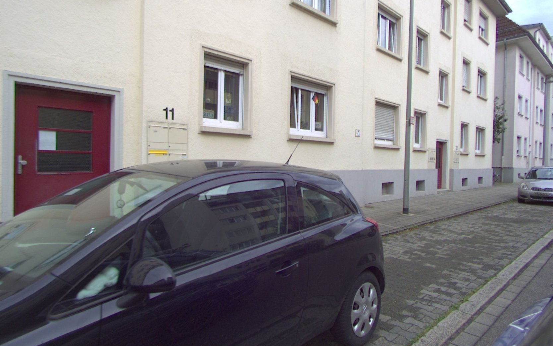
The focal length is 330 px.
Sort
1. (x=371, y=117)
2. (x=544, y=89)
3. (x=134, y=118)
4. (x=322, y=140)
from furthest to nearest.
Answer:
(x=544, y=89), (x=371, y=117), (x=322, y=140), (x=134, y=118)

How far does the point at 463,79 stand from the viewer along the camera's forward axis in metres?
16.4

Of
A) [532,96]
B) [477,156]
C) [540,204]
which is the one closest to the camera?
[540,204]

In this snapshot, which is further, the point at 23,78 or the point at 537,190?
the point at 537,190

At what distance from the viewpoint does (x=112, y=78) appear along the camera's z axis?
504 cm

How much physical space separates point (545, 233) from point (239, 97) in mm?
7088

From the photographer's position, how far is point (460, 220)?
8889 mm

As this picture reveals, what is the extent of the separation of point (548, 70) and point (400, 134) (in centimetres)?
3119

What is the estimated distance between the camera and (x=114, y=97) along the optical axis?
5123mm

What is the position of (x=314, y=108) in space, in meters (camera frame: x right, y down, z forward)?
(0.99, -1.63, 8.64)

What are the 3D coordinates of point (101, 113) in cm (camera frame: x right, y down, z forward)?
(-282, -92, 508)

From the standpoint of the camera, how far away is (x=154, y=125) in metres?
5.40

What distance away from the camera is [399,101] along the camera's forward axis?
11.9m

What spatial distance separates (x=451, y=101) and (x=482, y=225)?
929 cm

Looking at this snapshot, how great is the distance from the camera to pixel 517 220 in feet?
30.1

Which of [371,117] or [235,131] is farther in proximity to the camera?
[371,117]

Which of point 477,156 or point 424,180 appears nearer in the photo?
point 424,180

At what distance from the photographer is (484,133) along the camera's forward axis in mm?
19559

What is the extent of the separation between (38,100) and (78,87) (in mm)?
558

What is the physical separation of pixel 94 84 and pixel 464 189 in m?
16.7

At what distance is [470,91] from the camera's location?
56.3 ft

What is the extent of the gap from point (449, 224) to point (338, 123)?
3602 mm

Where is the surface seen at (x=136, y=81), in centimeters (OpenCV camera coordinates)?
(-235, -148, 532)
